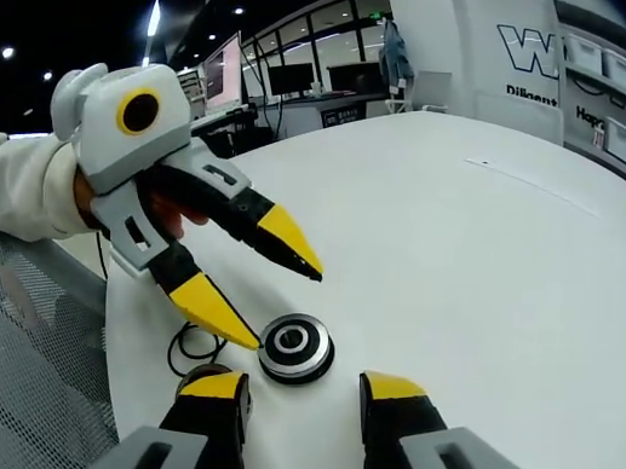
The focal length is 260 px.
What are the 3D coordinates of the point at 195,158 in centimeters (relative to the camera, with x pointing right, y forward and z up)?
(-7.6, 15.3, 5.1)

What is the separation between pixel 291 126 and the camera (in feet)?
7.63

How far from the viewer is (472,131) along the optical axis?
61.4cm

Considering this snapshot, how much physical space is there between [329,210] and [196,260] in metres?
0.15

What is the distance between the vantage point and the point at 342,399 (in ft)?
0.38

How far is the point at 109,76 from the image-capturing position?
0.09 meters

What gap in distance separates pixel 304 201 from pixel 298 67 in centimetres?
271.0

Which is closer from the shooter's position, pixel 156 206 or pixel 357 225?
pixel 156 206

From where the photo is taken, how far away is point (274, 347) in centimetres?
13.0

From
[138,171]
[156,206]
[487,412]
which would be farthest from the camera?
[156,206]

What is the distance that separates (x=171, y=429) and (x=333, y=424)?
8.3 centimetres

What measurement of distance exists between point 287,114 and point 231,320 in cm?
248.0

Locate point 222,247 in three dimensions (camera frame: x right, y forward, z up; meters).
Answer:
(-0.096, 0.260, -0.013)

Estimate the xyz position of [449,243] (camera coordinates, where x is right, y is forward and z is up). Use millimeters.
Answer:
(126, 213, -6)

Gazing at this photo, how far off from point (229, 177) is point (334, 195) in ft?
0.62

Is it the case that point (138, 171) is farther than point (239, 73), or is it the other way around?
point (239, 73)

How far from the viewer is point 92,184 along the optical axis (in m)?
0.10

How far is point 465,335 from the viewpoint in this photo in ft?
0.44

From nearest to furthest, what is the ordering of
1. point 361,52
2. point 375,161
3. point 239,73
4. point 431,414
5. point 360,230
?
point 431,414 < point 360,230 < point 375,161 < point 239,73 < point 361,52

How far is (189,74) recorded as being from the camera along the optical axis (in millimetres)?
3724

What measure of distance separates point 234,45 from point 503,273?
81.2cm

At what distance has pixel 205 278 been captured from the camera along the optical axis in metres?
0.11

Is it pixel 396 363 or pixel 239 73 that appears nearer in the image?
pixel 396 363
